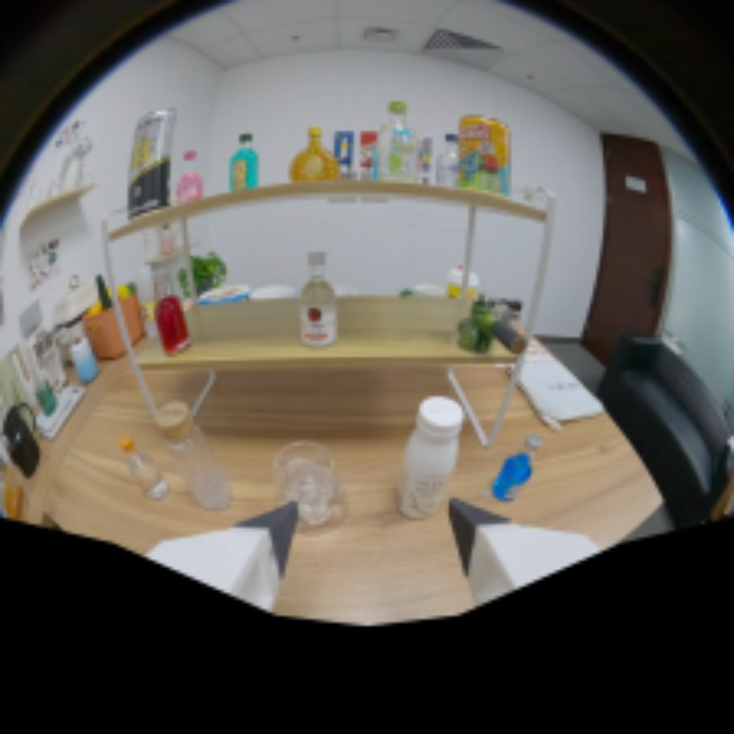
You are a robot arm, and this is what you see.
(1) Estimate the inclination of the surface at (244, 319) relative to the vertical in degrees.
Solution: 89 degrees
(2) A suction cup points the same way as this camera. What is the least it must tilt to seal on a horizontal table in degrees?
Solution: 59 degrees
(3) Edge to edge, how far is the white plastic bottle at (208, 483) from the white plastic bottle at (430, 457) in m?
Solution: 0.190 metres
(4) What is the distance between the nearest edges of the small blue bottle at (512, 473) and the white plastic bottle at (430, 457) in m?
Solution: 0.087 metres
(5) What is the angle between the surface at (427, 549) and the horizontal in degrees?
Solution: 0 degrees
